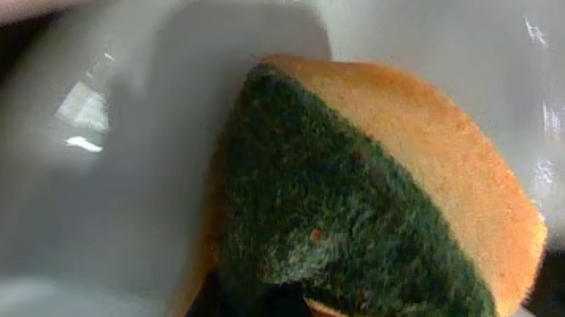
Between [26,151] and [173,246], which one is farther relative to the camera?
[173,246]

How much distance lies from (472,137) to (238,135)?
1.89 inches

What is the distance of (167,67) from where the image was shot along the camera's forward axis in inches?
3.37

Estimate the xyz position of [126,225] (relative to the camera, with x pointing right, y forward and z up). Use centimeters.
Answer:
(-2.7, 9.0, -1.2)

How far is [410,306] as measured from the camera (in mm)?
84

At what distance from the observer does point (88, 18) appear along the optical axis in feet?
0.241

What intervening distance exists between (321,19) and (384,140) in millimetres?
31

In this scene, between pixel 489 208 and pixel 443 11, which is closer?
pixel 489 208

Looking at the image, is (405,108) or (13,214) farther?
(405,108)

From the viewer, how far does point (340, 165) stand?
0.084 m

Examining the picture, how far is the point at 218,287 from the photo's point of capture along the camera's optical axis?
0.085 m

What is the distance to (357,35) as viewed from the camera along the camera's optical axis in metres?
0.113

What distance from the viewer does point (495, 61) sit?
5.86 inches

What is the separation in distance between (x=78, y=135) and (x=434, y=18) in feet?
0.296

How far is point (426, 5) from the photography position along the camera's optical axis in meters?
0.124

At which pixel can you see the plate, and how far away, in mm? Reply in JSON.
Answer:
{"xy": [61, 192], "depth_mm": 80}

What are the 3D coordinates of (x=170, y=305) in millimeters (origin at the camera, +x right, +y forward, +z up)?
(-21, 100, -28)

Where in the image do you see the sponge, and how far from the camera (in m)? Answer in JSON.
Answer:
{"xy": [378, 208], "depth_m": 0.083}
